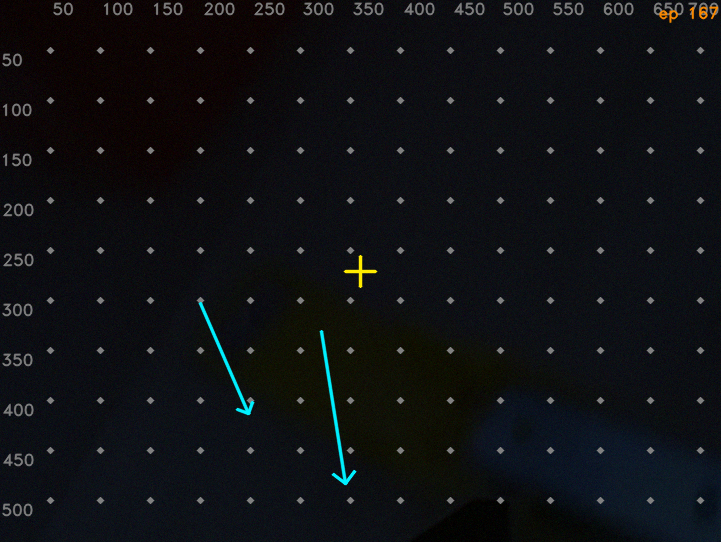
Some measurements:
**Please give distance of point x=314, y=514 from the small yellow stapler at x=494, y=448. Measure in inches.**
0.9 inches

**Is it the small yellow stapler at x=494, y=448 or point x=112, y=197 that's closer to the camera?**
The small yellow stapler at x=494, y=448

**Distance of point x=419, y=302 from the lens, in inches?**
5.5 inches

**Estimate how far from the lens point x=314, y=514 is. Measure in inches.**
5.0 inches

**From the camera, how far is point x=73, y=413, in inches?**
5.6 inches

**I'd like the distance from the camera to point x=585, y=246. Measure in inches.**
5.4 inches

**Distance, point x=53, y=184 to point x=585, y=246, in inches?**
3.0 inches

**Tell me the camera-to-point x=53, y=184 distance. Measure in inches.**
6.4 inches

